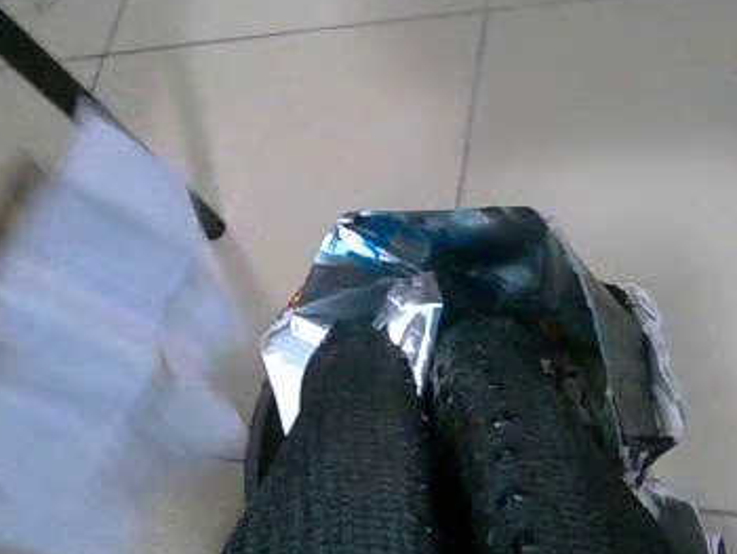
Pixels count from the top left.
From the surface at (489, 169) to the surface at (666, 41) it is 0.222 metres.
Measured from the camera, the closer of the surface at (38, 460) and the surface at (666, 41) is the surface at (38, 460).
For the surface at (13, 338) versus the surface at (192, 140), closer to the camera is the surface at (13, 338).
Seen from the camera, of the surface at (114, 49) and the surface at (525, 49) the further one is the surface at (114, 49).
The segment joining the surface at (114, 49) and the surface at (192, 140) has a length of 0.235 metres.
